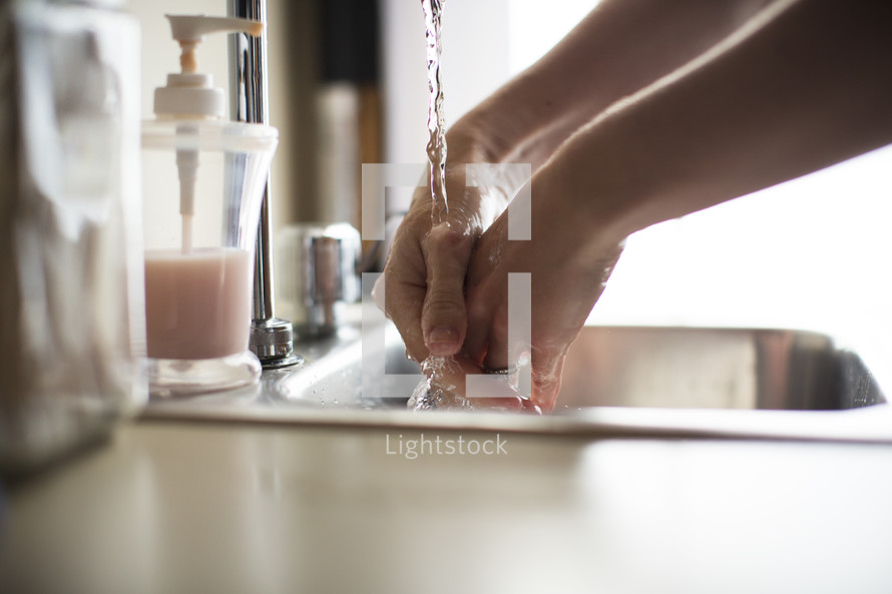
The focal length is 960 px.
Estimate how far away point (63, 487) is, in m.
0.322
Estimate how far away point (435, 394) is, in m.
0.519
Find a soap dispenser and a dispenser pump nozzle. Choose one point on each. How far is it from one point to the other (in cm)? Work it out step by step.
Soap dispenser: at (199, 225), depth ≈ 43.3 cm
Dispenser pump nozzle: at (190, 81), depth ≈ 41.7 cm
Difference across the image ≈ 6.1 cm
Depth difference = 43.3 - 41.7 = 1.6 cm
Total distance = √(difference across the image² + depth difference²) = √(6.1² + 1.6²) = 6.3 cm
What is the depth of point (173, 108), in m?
0.413
